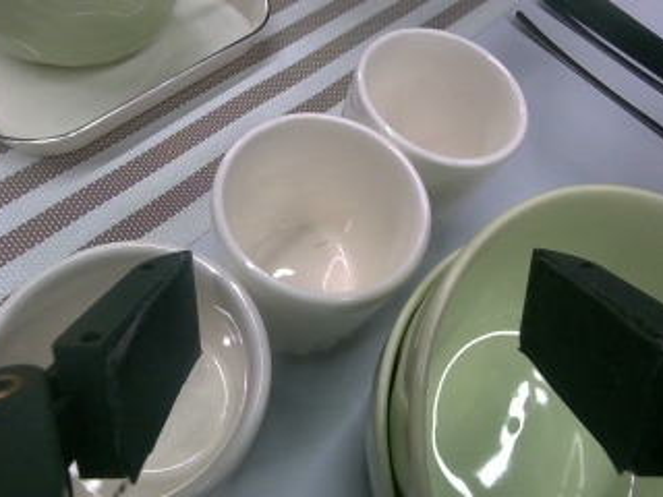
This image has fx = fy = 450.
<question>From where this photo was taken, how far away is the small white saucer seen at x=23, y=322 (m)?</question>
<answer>Roughly 0.099 meters.</answer>
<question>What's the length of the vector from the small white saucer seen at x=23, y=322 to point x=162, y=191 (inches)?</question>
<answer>4.0 inches</answer>
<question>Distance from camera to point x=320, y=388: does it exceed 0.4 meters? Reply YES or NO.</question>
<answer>NO</answer>
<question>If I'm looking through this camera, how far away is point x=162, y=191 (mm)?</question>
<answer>Close to 192 millimeters.</answer>
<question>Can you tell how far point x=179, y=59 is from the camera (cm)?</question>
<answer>22.1 centimeters from the camera.</answer>
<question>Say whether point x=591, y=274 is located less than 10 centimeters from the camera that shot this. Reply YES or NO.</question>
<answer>YES</answer>
